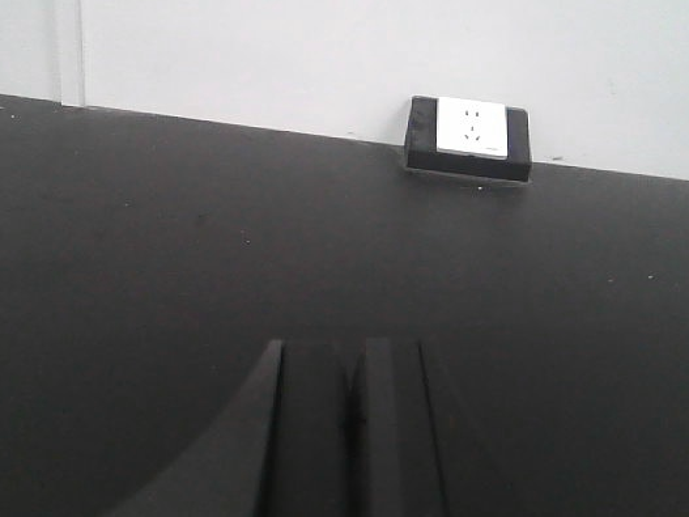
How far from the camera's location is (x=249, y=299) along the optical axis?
47.1 centimetres

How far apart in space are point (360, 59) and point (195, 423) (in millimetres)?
566

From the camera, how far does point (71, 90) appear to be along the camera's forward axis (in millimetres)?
834

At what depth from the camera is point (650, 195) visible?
30.63 inches

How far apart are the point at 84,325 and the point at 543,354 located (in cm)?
30.7

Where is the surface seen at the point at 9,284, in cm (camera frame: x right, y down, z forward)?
(-23.1, 1.8, 45.4)

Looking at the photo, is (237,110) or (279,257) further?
(237,110)

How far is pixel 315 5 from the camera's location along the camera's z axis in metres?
0.771

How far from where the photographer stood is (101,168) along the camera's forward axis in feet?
2.165

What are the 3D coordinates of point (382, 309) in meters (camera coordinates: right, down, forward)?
(0.028, 0.037, 0.480)

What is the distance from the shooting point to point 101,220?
0.556 metres

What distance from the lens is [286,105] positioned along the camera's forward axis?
83.2 centimetres

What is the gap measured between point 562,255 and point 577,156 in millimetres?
296

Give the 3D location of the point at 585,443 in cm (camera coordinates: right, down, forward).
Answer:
(13.7, 10.5, 37.8)

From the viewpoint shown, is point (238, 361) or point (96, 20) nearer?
point (238, 361)

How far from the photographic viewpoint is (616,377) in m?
0.440

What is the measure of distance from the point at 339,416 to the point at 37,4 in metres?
0.855

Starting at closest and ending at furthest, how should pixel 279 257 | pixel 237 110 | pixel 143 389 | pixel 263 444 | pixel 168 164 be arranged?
pixel 263 444
pixel 143 389
pixel 279 257
pixel 168 164
pixel 237 110

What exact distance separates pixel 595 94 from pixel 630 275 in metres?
0.319

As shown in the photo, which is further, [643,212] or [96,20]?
[96,20]

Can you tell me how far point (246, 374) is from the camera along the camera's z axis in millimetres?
396

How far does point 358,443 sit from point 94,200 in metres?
0.553

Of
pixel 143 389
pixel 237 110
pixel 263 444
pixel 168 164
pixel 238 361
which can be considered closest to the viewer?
pixel 263 444
